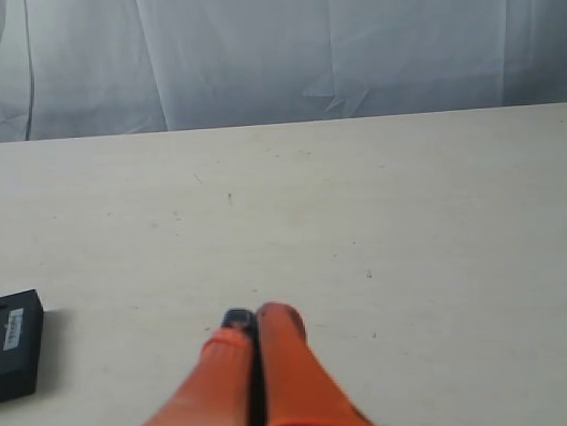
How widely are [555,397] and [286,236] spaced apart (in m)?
0.233

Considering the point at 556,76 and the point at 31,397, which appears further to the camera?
the point at 556,76

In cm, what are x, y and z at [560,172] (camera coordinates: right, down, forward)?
(26.6, -3.9, 52.6)

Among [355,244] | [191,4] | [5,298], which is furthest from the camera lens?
[191,4]

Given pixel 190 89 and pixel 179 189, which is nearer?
pixel 179 189

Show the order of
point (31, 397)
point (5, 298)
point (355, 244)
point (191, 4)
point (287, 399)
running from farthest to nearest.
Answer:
point (191, 4) > point (355, 244) > point (5, 298) > point (31, 397) > point (287, 399)

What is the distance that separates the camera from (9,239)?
49.4 centimetres

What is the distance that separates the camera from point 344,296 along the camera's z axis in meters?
0.399

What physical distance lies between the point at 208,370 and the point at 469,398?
27.5cm

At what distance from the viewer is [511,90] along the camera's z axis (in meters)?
0.718

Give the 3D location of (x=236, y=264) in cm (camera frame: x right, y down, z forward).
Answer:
(-3.9, 4.2, 43.8)

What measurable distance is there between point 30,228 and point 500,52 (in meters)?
0.596

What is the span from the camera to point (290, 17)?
0.678m

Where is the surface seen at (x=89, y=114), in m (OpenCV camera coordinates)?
(-0.285, -0.145, 0.768)

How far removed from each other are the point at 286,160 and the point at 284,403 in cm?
51.8

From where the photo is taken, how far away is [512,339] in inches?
14.00

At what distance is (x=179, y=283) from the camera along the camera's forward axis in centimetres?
42.0

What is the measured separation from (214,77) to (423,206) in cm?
37.1

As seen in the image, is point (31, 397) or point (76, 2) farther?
point (76, 2)

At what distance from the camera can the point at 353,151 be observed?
59.8 cm

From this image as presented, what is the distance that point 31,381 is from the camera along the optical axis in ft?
1.103

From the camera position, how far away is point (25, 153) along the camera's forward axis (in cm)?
65.7

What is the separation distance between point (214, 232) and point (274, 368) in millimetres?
395
